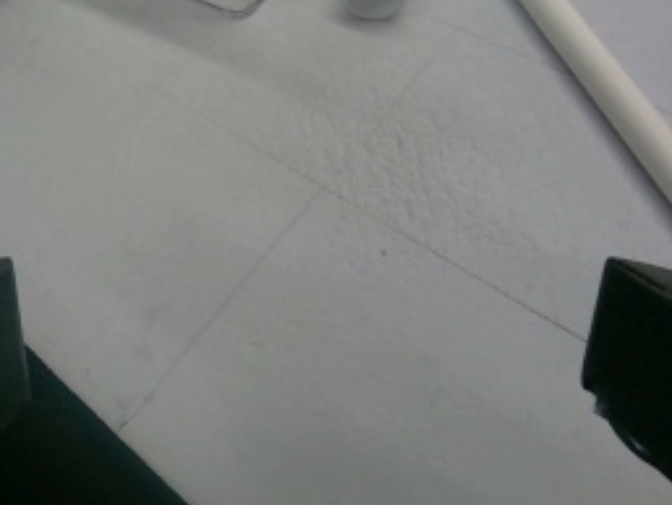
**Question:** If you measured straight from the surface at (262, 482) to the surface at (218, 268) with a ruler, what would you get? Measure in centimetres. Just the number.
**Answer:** 7.2

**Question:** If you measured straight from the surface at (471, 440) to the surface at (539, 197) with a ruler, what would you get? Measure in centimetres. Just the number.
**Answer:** 8.5

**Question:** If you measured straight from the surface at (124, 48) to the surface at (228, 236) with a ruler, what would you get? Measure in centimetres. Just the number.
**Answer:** 11.2

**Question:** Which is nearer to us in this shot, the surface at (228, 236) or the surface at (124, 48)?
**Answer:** surface at (228, 236)

